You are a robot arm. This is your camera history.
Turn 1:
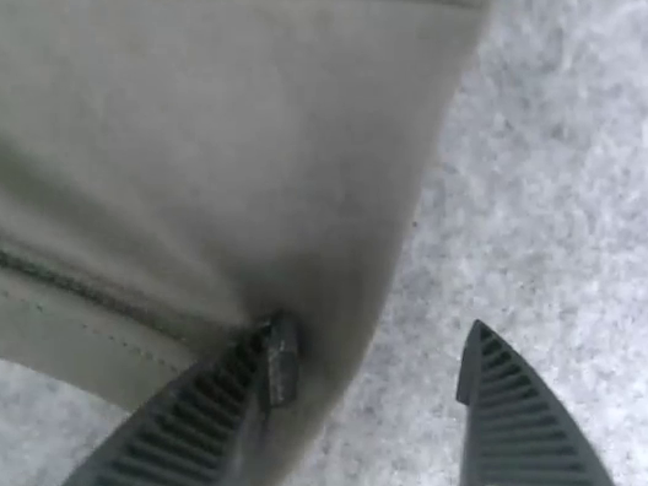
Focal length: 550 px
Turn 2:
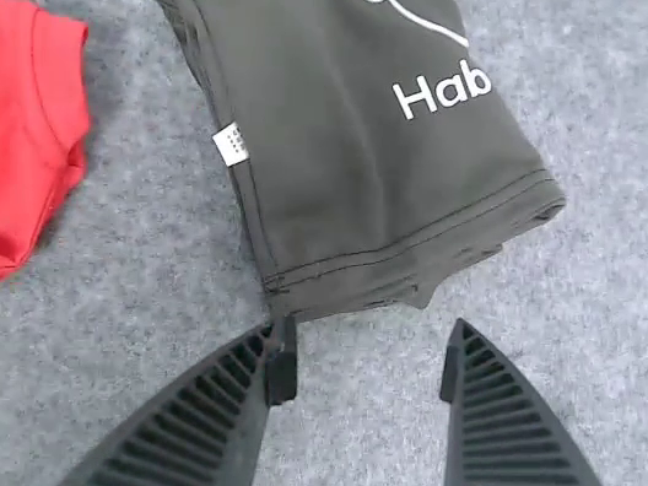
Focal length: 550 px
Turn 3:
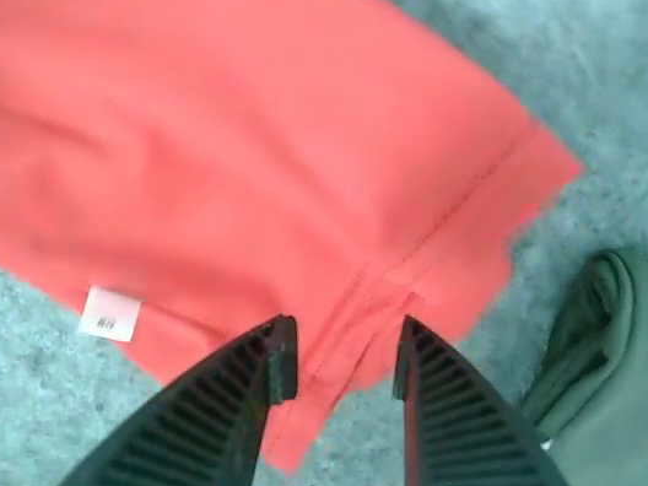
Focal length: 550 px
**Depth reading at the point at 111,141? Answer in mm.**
165 mm

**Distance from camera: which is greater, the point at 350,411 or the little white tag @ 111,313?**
The point at 350,411

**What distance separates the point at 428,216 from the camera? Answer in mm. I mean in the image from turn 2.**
260 mm

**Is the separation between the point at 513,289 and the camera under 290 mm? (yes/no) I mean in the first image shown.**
Yes

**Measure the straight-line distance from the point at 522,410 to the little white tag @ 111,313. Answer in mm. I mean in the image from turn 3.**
166 mm

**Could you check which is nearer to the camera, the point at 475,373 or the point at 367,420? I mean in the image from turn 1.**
The point at 475,373

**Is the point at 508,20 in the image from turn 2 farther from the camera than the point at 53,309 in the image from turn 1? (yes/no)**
Yes

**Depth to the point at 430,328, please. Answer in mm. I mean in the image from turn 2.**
291 mm

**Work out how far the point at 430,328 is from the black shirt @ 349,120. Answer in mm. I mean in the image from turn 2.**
116 mm

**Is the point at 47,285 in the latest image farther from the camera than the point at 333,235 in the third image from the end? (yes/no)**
Yes

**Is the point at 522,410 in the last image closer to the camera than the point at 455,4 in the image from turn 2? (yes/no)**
Yes

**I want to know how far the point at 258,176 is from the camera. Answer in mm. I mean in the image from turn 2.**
238 mm

